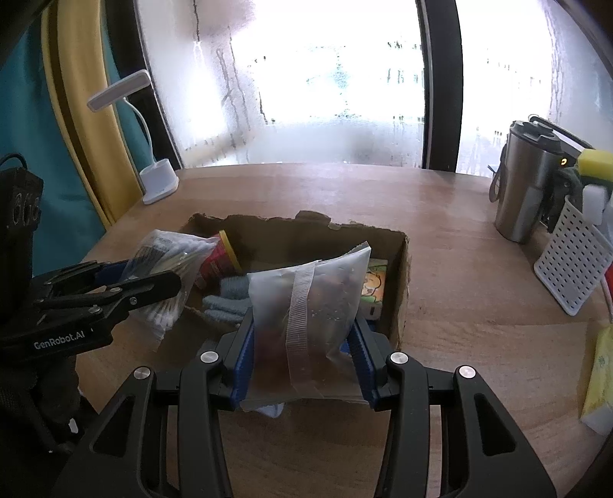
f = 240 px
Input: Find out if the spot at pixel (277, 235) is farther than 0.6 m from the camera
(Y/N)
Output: N
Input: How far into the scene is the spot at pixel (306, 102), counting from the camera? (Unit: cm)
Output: Close to 46.6 cm.
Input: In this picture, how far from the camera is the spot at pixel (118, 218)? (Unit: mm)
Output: Around 489 mm.
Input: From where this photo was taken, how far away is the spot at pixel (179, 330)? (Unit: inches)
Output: Close to 9.5 in.
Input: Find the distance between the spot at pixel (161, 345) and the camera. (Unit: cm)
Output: About 22.8 cm from the camera.
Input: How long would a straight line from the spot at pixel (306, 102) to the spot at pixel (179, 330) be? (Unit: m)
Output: Around 0.510 m, point to point.
